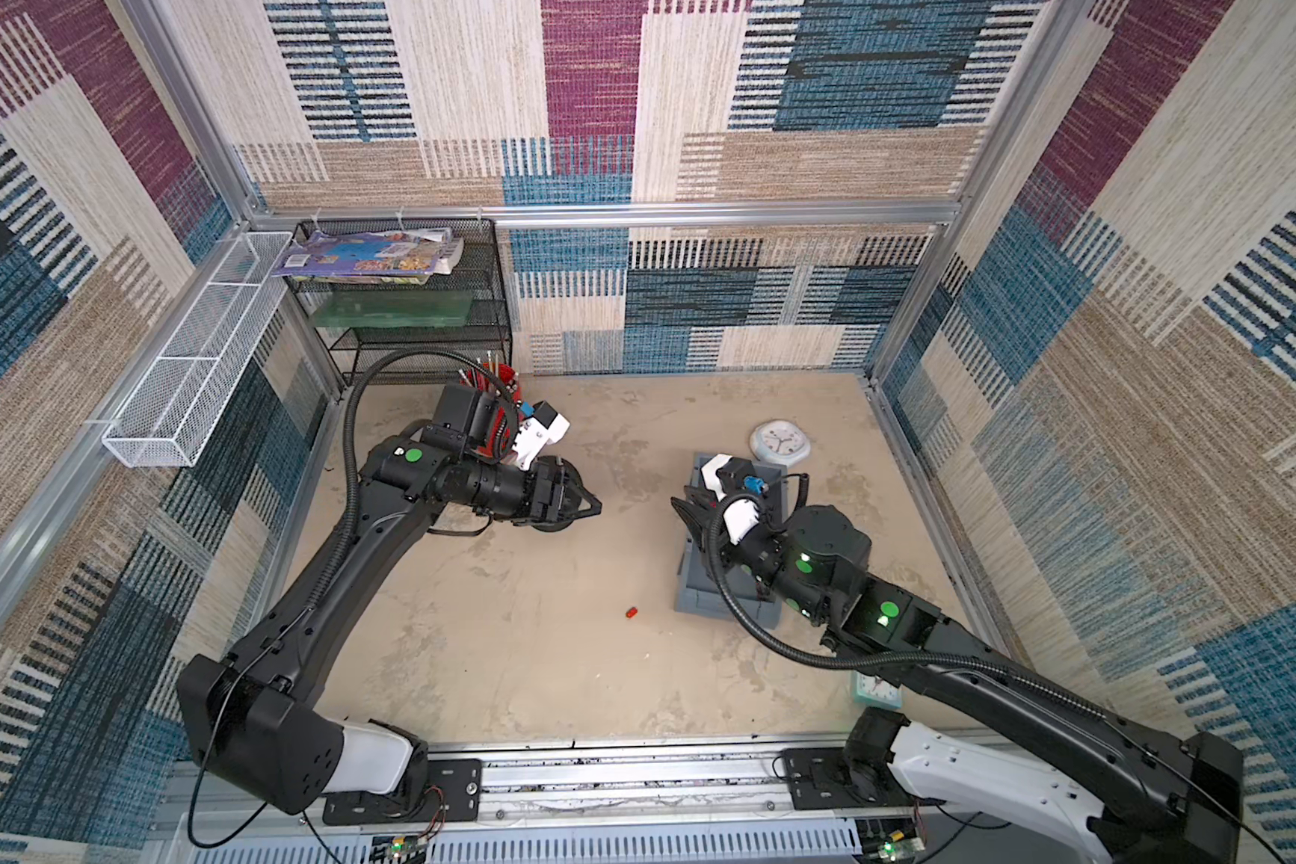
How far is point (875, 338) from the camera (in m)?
1.208
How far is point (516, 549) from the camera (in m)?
0.982
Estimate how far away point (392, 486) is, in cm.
50.9
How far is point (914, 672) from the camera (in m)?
0.503
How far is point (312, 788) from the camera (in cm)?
44.1
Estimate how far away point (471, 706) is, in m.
0.817
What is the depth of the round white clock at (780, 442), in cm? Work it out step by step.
Edges: (749, 438), (811, 445)
Actual size ≈ 11.6 cm
Size in pixels = √((811 − 749)² + (445 − 438)²) = 62 px
Focal length ≈ 570 px
Distance from the camera = focal length × actual size / size in pixels = 570 × 11.6 / 62 = 106.6 cm
